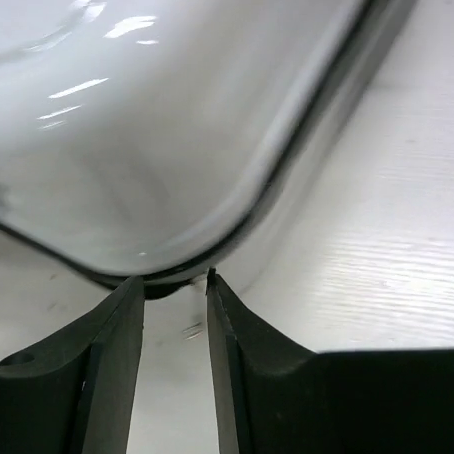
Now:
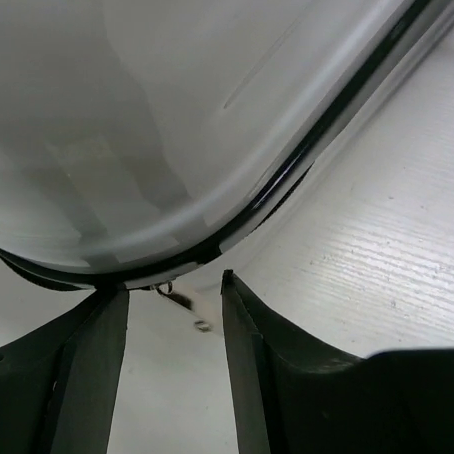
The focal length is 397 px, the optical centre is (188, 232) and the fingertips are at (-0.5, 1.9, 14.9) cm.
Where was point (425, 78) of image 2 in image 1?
[367, 107]
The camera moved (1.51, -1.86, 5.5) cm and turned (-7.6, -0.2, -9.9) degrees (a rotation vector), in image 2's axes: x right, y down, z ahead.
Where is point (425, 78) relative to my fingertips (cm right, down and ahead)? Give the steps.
Match in image 1: (367, 107)
Lens distortion: small
Corrected for the turn = (367, 107) rotated by (7.6, 0.2, 9.9) degrees = (402, 82)
Shift in x = 402 - 425 = -23 px
Pixels from centre = 402 - 188 = 214 px
Depth = (focal length * move right - pixels from centre * move ahead) / shift = (397 * 1.51 - 214 * 5.5) / (-23) = (599.47 - 1177) / (-23) = -577.53 / (-23) = 25.1 cm
Right of the camera ≈ 15.2 cm
Down from the camera ≈ -9.9 cm
From the fingertips = (right, down, depth) - fingertips = (15.2, -9.9, 25.1) - (-0.5, 1.9, 14.9) = (15.7, -11.8, 10.2) cm
If I closed now, would that point be between the fingertips? no
